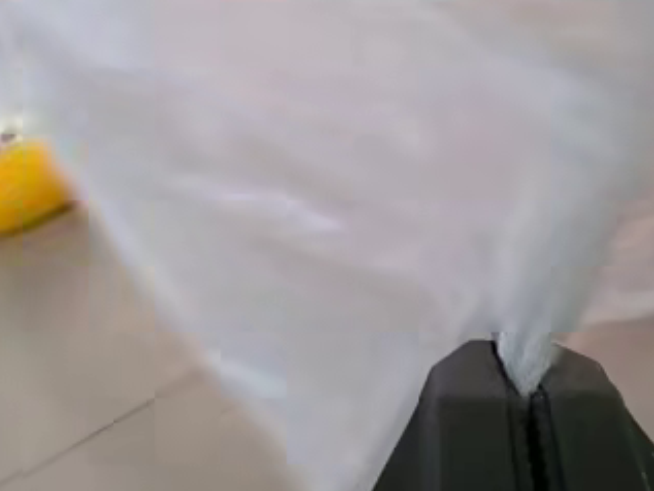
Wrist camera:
Distance from the surface at (576, 364) to the surface at (502, 432)?
0.016 m.
How much farther away does the surface at (149, 395) sit than the surface at (502, 432)?
0.232 m.
How far away from the viewer does the surface at (502, 329) sit?
0.095 m.
Estimate, in the real 3D scene, the distance from the surface at (432, 388) to the surface at (149, 395).
0.239 m.
How far into the scene is the surface at (527, 463), counting from the camera?
0.069 m.
Distance of the surface at (432, 388) from the lens?
0.078 m.
Is the surface at (576, 364) nearer than 0.1 m to the camera or not?
Yes.
Find the depth of the surface at (527, 417).
0.074 m.
